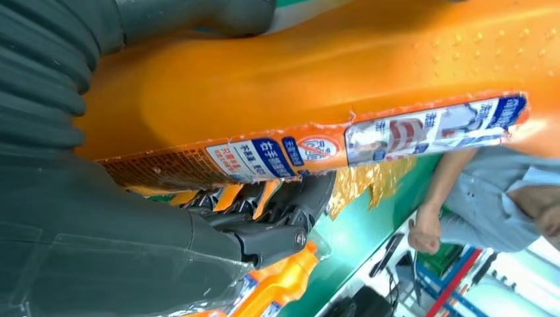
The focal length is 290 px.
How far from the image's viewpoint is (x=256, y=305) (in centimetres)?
41.9

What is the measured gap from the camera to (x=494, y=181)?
0.886m

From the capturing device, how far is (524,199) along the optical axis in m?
0.825

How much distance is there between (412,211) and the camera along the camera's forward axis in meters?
0.884

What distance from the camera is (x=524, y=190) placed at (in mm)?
833

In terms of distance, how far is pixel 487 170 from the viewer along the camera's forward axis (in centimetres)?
89.8

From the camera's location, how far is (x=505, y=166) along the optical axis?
2.836 feet

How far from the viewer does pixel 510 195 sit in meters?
0.859
